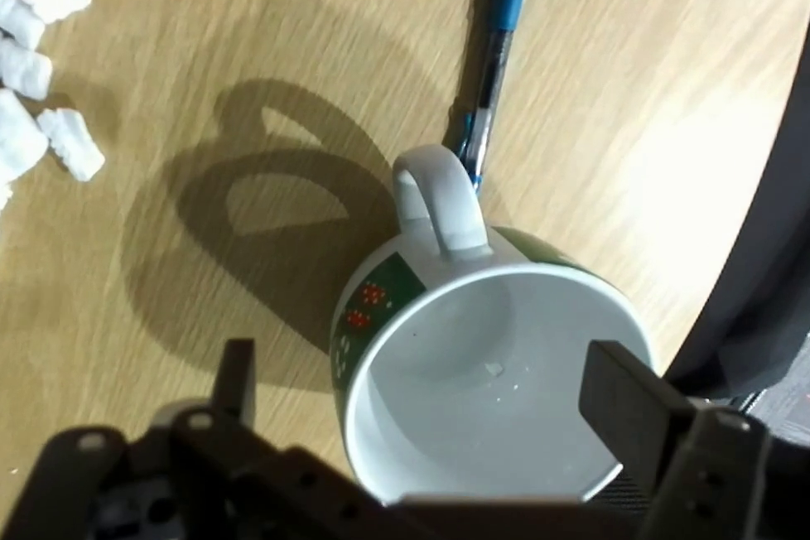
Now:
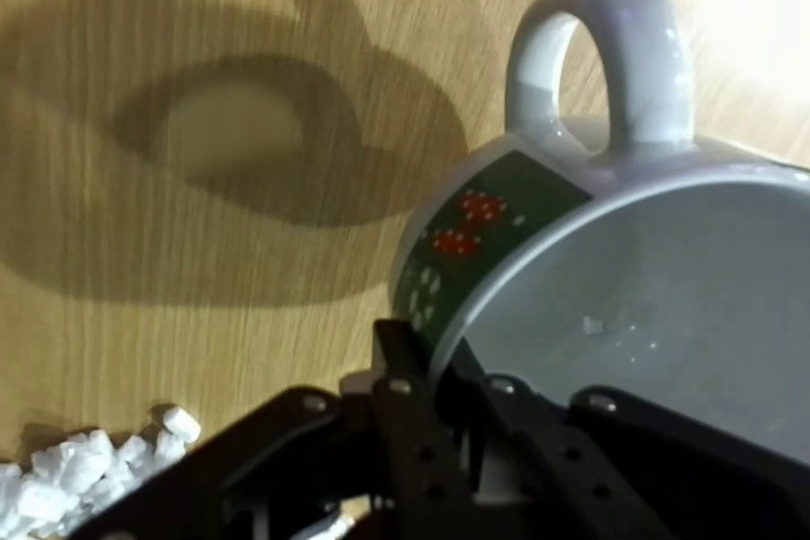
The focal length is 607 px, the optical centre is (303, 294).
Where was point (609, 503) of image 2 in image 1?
on the gripper
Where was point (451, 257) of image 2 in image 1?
moved
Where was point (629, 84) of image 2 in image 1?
moved
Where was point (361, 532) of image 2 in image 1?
on the gripper
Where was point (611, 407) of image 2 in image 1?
on the gripper
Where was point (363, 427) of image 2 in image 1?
on the gripper
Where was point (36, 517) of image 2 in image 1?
out of view
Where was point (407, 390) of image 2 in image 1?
on the gripper
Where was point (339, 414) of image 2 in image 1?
on the gripper
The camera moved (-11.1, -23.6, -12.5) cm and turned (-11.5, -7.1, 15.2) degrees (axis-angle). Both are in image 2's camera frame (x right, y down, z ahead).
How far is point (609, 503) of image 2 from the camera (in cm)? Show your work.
In image 1: it moves with the camera, so can't triangulate
Depth by eye ≈ 8.6 cm
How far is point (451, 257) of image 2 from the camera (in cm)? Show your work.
In image 1: it moved, so can't triangulate
Depth by eye ≈ 14.9 cm
